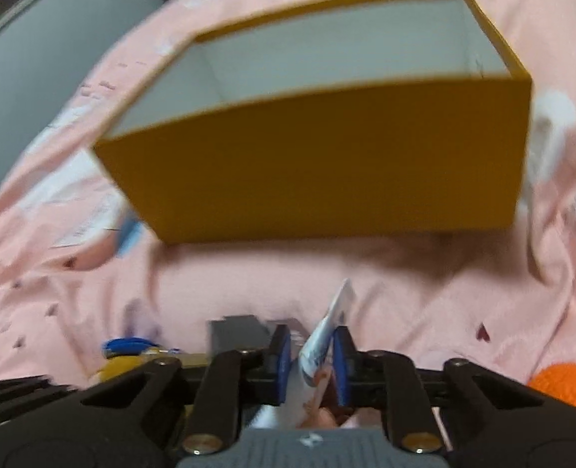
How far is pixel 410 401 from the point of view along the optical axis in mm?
68

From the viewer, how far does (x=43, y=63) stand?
1253 mm

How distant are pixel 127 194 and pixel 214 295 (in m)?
0.11

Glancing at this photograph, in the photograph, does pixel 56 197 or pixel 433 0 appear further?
pixel 56 197

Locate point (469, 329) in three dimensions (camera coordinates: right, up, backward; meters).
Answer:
(0.112, -0.059, -0.207)

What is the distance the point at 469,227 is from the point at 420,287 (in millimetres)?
54

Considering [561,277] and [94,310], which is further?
[94,310]

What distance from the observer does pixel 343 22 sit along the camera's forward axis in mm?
333

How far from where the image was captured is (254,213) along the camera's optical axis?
0.881 ft

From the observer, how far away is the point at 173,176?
0.843ft

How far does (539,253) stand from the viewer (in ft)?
0.71

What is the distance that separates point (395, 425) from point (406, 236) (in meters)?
0.22

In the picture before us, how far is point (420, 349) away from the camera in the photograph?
0.21m

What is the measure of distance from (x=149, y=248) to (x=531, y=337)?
311 millimetres

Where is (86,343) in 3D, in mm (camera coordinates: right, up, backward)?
(-175, -92, -278)

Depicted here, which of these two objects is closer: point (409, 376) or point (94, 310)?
point (409, 376)

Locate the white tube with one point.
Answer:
[319,350]

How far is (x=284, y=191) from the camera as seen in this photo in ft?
0.80
